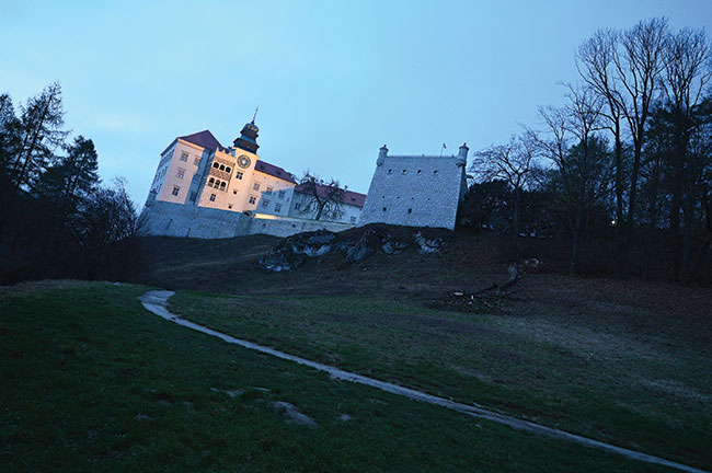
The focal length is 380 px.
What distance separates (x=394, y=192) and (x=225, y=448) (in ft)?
167

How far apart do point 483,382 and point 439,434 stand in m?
6.02

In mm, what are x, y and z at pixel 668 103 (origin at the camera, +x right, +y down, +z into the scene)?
(26623, -11330, 31938)

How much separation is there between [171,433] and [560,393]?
1260 centimetres

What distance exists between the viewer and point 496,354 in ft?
56.3

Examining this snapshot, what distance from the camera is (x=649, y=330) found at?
21.8m

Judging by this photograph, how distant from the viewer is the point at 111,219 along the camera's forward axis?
39.9 metres

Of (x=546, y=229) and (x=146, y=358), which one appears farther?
(x=546, y=229)

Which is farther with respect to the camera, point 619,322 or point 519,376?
point 619,322

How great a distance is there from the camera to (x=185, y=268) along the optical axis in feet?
154

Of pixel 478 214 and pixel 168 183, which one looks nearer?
pixel 478 214

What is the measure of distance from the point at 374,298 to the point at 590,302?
616 inches

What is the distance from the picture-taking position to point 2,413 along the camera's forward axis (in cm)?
522

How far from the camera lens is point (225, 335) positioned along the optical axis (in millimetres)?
15461

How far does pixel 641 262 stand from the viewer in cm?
3356

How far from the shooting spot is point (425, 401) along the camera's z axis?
10.4 metres

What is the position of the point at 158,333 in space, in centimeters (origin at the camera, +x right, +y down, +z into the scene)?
(-633, 310, 1202)

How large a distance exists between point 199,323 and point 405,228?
36.9 m

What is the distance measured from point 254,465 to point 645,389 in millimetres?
15659

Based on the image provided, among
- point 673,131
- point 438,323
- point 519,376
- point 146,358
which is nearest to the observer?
point 146,358

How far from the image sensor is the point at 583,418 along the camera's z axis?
11.2m

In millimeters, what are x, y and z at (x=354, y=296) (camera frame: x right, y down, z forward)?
(-138, 5025, 31578)

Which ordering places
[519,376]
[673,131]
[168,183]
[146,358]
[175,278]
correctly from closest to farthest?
[146,358] → [519,376] → [673,131] → [175,278] → [168,183]
